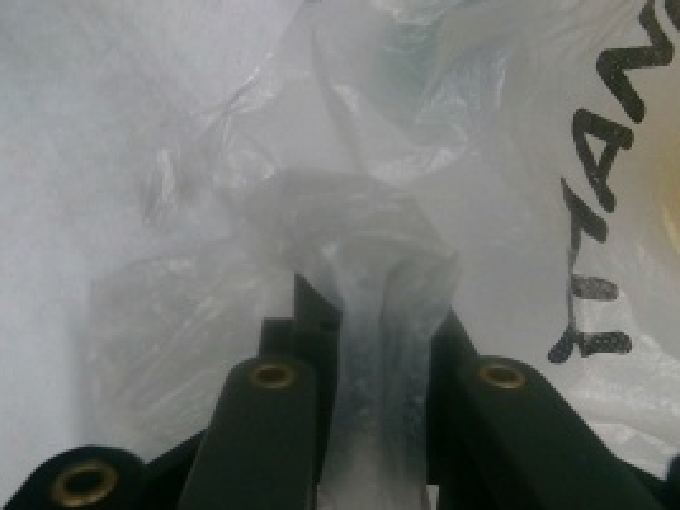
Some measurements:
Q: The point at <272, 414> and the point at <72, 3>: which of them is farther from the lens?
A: The point at <72, 3>
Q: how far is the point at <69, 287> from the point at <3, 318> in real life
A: About 1.6 cm
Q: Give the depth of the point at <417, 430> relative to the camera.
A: About 8.0 cm
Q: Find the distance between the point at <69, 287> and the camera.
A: About 12.8 cm
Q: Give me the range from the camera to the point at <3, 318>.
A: About 12.1 cm
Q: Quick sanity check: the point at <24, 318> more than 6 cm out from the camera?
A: Yes
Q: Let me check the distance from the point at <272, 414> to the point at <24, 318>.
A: About 8.8 cm
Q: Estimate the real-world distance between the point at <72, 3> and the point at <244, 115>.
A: About 6.9 cm
